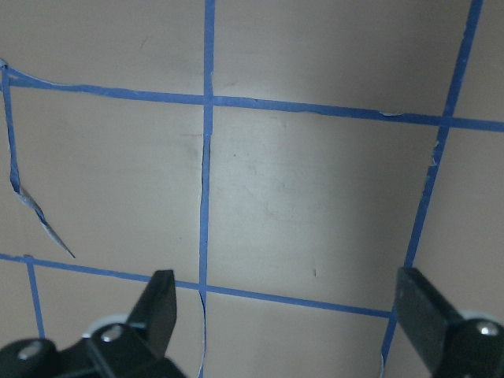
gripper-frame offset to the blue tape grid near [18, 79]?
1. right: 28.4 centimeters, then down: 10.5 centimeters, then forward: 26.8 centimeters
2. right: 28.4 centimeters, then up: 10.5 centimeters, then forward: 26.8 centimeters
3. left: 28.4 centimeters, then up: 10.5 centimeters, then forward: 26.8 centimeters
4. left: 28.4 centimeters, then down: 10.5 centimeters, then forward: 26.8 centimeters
3. left: 28.4 centimeters, then up: 10.5 centimeters, then forward: 26.8 centimeters
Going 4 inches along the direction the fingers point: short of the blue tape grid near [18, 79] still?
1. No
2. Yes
2. Yes
